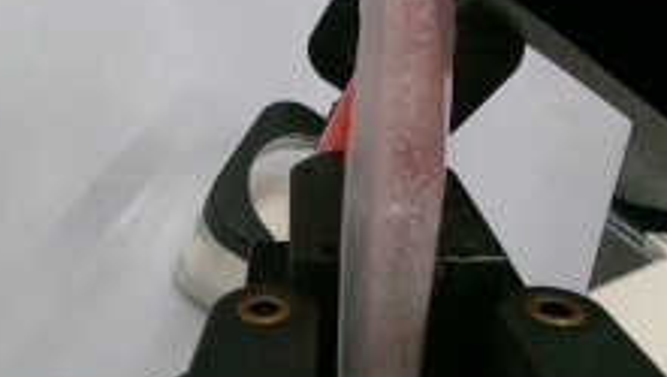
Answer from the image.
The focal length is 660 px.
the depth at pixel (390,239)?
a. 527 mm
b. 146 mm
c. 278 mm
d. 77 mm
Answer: d
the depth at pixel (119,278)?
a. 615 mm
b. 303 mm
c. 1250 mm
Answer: b
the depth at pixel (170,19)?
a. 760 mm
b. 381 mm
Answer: b
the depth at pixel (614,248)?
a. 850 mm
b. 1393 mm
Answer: b
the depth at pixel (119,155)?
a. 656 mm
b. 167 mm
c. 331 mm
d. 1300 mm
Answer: c
